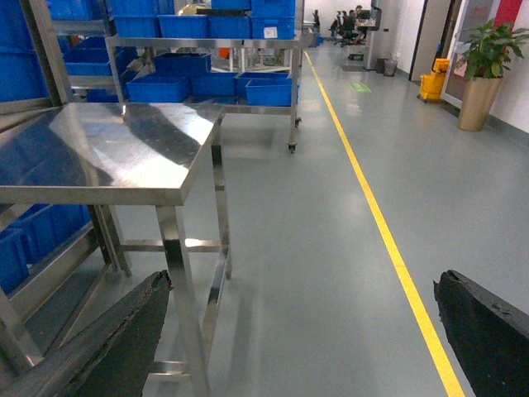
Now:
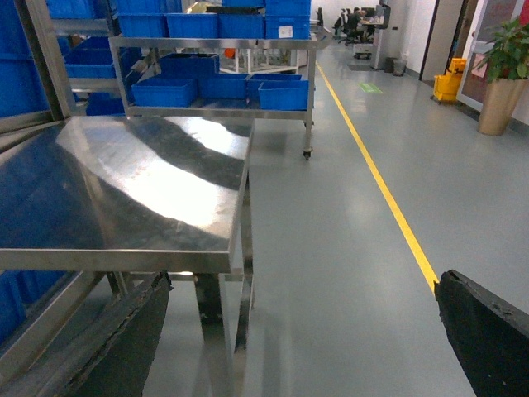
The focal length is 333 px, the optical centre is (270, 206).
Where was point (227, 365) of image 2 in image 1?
[188, 290]
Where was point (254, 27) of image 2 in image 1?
[241, 28]
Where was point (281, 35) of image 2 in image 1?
[266, 36]
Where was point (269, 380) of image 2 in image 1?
[240, 335]
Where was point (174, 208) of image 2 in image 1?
[145, 164]
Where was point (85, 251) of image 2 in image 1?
[75, 188]
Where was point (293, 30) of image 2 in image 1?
[277, 30]
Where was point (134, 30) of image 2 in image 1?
[129, 30]
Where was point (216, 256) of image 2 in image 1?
[171, 191]
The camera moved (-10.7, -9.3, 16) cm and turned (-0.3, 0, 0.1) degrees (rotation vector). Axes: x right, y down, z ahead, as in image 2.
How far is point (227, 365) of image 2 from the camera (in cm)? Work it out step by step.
Same point in image 1: (188, 290)
Lens distortion: small
With the camera's turn undone = (188, 290) rotated by (0.3, 0, -0.1) degrees = (188, 288)
Parallax in y = 288 - 365 = -77 px
Pixels from centre = 288 - 206 = 82 px
Depth = (focal length * move down - pixels from centre * move ahead) / parallax = (333 * (-9.3) - 82 * 16) / (-77) = (-3096.9 - 1312) / (-77) = -4408.9 / (-77) = 57.3 cm
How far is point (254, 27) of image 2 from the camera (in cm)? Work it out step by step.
Same point in image 1: (241, 28)
Lens distortion: small
With the camera's turn undone = (241, 28) rotated by (0.3, 0, -0.1) degrees = (241, 26)
Parallax in x = 241 - 254 = -13 px
Pixels from centre = 241 - 270 = -29 px
Depth = (focal length * move right - pixels from centre * move ahead) / parallax = (333 * (-10.7) - (-29) * 16) / (-13) = (-3563.1 - (-464)) / (-13) = -3099.1 / (-13) = 238.4 cm
